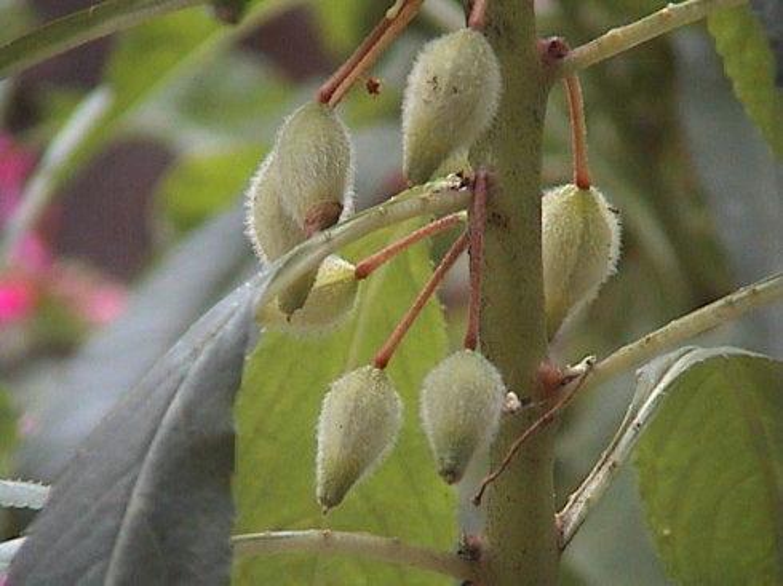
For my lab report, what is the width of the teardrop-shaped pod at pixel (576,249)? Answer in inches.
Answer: Roughly 0.3 inches.
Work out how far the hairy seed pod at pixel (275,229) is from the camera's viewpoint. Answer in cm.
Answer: Roughly 29.3 centimeters.
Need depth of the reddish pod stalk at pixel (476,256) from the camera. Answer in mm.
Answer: Roughly 283 millimeters.
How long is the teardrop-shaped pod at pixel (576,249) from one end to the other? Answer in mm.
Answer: Roughly 18 millimeters.
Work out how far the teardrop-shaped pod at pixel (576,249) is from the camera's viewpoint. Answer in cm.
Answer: Roughly 29.9 centimeters.
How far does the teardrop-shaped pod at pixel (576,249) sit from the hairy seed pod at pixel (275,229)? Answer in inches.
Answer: Roughly 1.4 inches.
